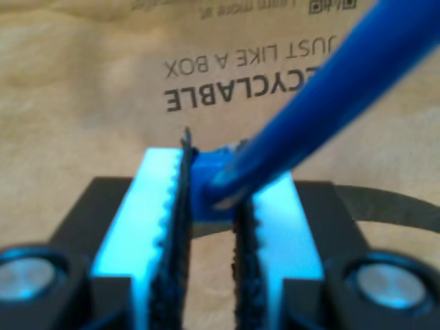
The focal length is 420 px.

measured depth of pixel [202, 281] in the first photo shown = 27.4 centimetres
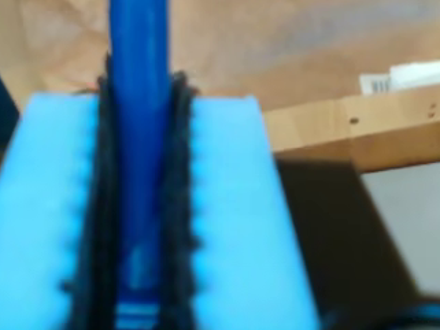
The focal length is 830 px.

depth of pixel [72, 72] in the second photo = 51.4 centimetres
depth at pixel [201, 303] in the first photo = 28.0 centimetres
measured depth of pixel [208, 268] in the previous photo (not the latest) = 27.0 centimetres
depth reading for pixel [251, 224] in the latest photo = 8.8 centimetres
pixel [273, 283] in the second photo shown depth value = 7.9 centimetres
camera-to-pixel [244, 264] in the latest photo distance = 8.1 centimetres
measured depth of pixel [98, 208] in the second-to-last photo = 8.6 centimetres
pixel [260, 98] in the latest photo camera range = 56.3 centimetres
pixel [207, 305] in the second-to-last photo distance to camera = 28.0 centimetres
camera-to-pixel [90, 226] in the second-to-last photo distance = 8.0 centimetres
